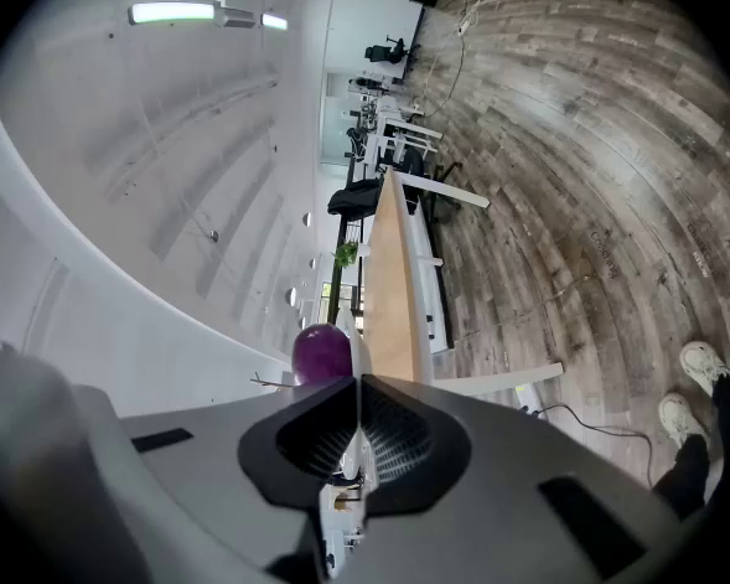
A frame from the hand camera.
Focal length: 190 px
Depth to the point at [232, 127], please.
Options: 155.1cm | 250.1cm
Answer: 250.1cm
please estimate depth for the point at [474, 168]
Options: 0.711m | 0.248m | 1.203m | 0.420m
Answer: 1.203m
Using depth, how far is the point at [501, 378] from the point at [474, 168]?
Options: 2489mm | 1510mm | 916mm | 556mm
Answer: 1510mm
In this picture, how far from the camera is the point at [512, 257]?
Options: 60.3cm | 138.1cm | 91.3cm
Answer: 91.3cm
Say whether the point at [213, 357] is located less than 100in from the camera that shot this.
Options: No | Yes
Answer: No
